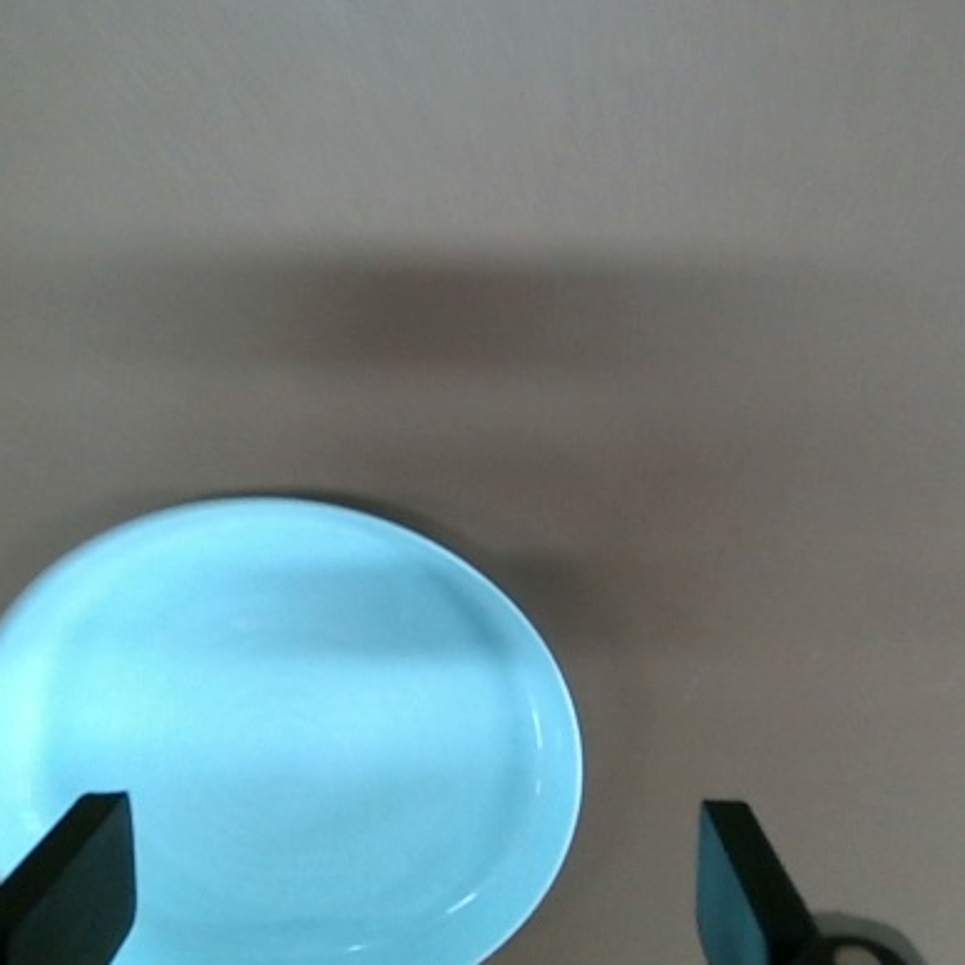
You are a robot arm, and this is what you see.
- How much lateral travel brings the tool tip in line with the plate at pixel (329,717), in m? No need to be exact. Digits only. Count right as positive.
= -0.04
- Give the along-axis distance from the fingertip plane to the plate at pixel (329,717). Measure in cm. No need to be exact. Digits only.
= 14
